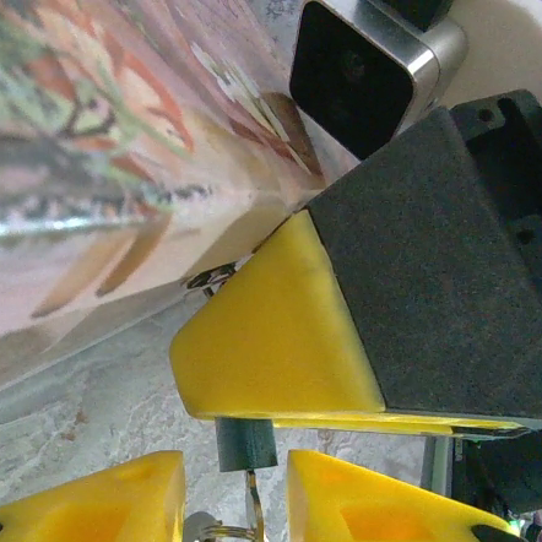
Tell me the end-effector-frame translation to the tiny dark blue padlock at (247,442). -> Right by 0 centimetres, then up by 0 centimetres, then forward by 1 centimetre
